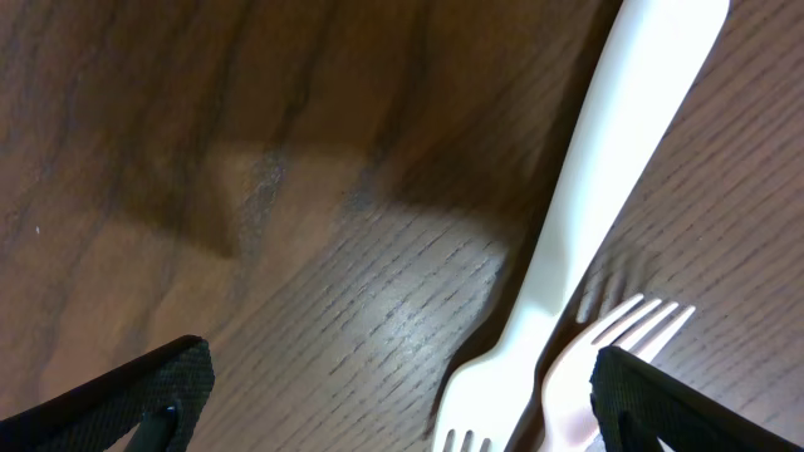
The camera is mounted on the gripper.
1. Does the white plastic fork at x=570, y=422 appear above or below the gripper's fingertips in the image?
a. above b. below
b.
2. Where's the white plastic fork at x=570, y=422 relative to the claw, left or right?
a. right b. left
a.
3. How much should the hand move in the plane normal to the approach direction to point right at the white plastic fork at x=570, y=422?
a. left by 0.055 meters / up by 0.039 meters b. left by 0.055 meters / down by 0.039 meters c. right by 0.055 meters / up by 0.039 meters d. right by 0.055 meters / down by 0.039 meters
d.
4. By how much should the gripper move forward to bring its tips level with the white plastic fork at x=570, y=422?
0.019 meters.
